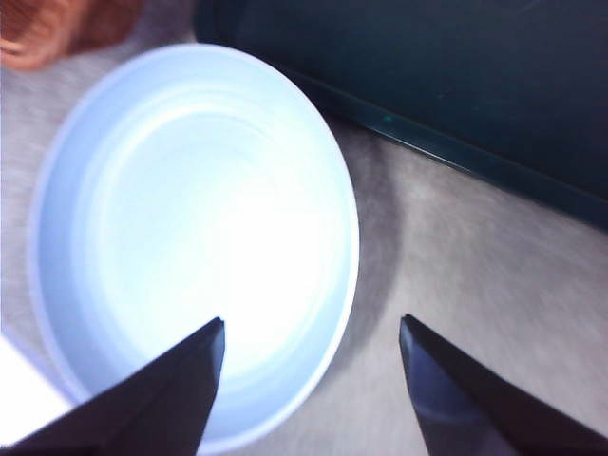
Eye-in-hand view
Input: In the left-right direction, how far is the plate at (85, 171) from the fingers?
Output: 13.5 centimeters left
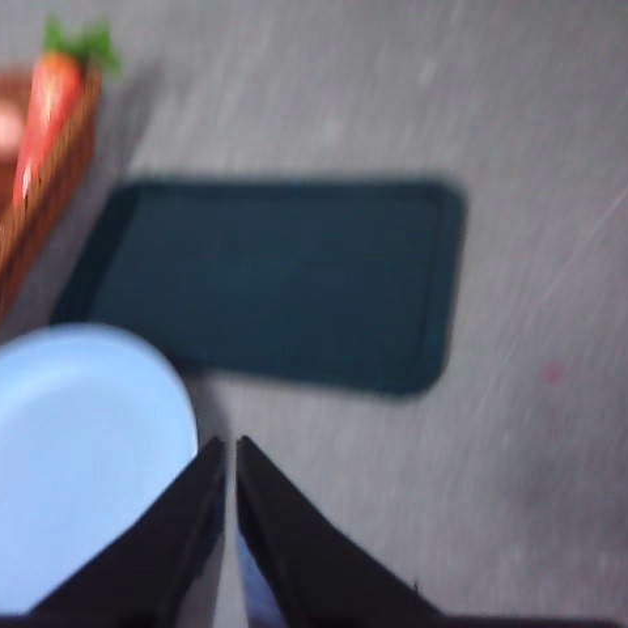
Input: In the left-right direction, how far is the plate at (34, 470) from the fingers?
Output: 12.2 centimeters left
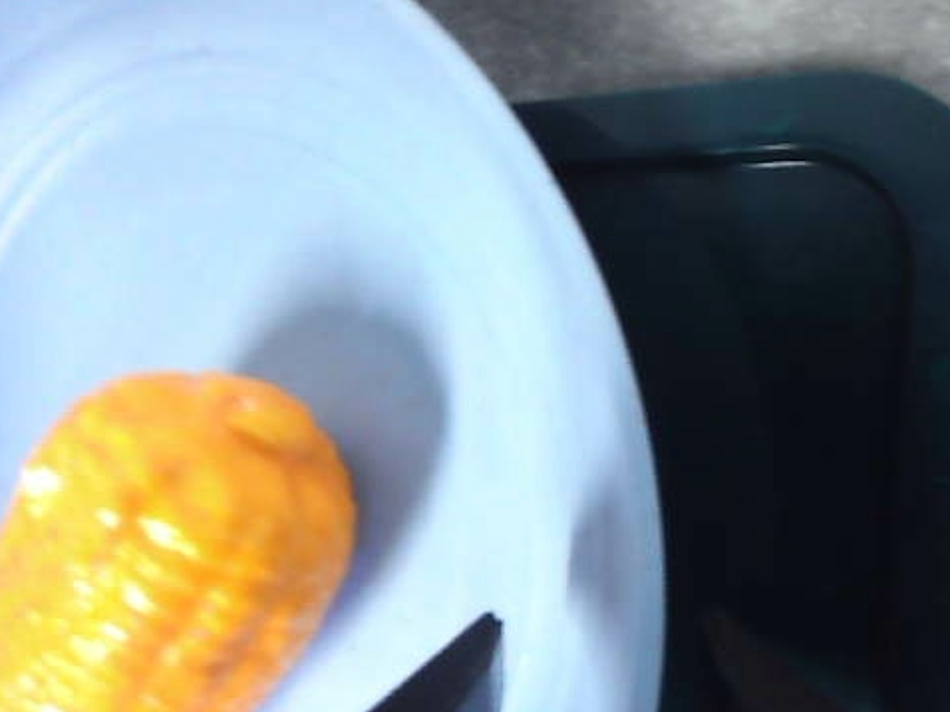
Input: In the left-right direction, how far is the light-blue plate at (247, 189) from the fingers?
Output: 6.6 centimeters left
